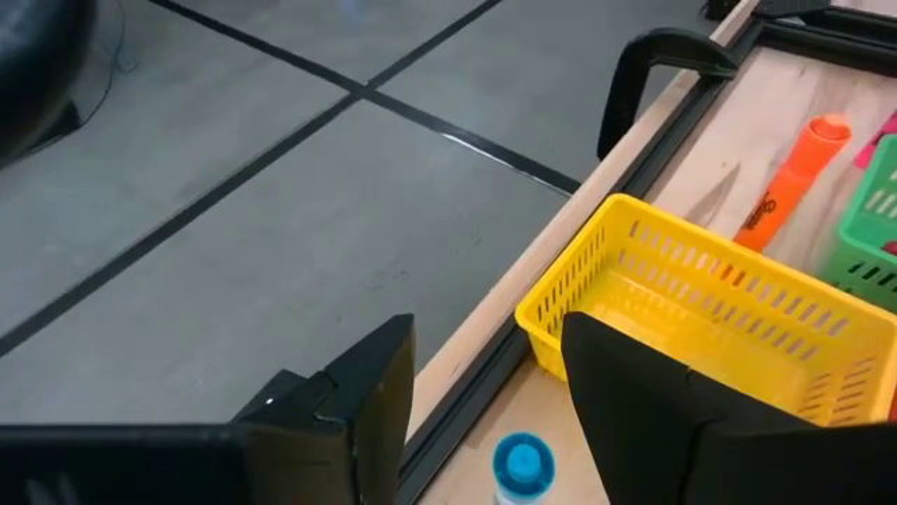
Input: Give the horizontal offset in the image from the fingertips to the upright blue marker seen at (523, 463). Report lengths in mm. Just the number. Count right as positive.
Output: +11
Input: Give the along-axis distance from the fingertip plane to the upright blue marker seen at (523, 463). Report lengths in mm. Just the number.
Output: 5
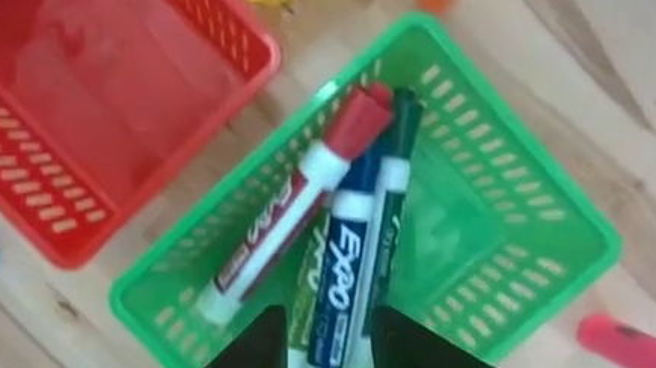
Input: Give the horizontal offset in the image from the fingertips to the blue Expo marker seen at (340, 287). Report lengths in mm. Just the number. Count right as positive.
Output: +13
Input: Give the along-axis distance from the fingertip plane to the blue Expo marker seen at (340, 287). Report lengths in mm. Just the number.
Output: 82
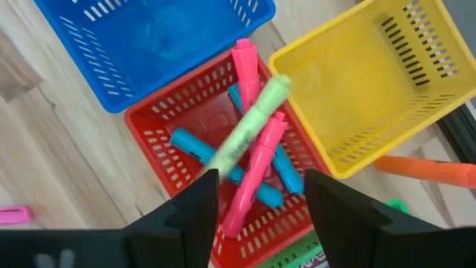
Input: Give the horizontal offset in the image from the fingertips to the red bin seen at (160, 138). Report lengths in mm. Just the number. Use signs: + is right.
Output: -79
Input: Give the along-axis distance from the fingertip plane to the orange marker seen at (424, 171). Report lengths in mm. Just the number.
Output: 73
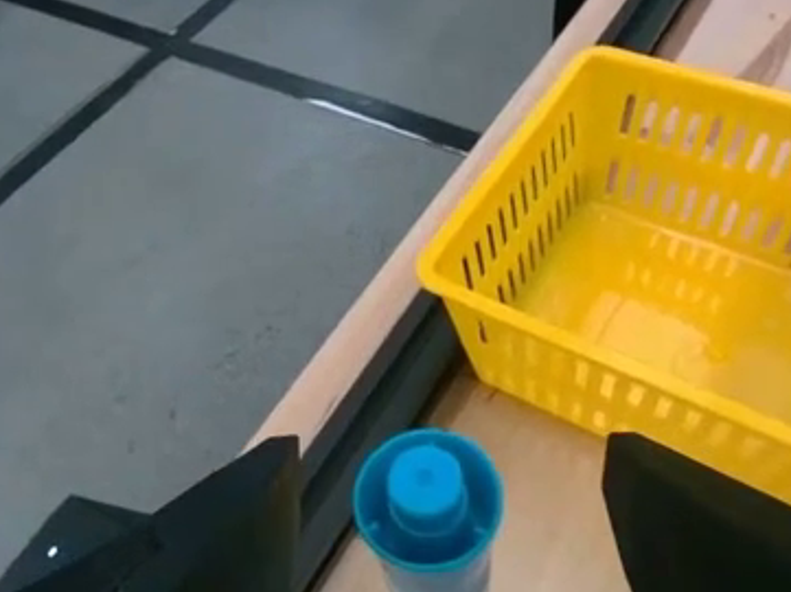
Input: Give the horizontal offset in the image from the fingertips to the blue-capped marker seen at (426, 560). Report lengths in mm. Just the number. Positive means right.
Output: -6
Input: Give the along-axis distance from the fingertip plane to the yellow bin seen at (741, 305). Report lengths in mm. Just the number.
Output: 125
